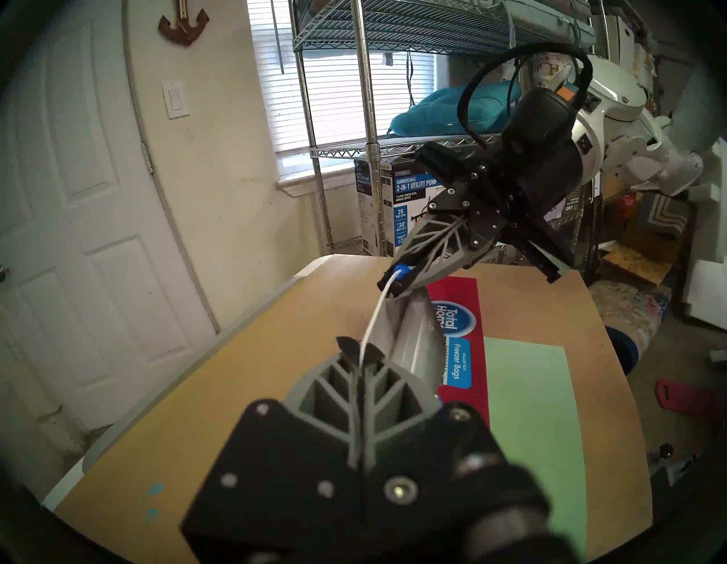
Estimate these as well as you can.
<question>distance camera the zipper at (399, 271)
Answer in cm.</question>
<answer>Looking through the camera, the zipper at (399, 271) is about 19.2 cm away.</answer>
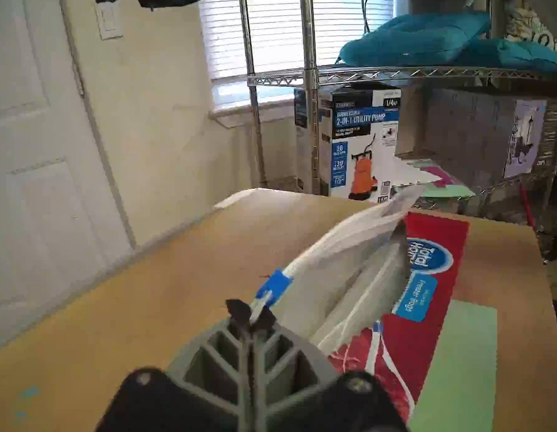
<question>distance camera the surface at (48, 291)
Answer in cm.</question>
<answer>Looking through the camera, the surface at (48, 291) is about 109.1 cm away.</answer>
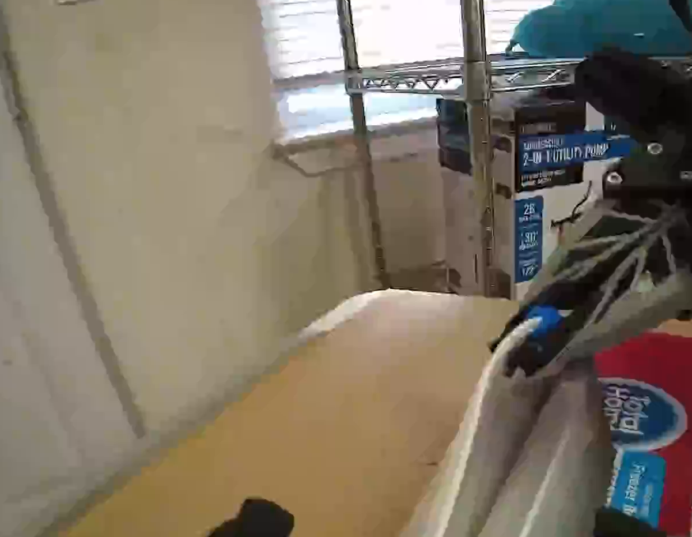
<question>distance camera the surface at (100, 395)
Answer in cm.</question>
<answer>Looking through the camera, the surface at (100, 395) is about 112.5 cm away.</answer>
